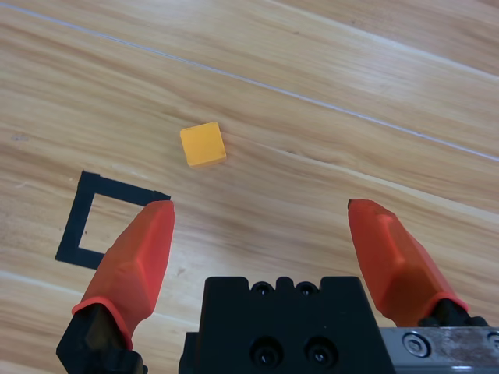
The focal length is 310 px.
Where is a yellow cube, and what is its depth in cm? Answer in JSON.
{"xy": [201, 140], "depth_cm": 31.1}
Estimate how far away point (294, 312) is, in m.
0.073
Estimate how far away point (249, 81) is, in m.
0.355
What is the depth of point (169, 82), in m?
0.349
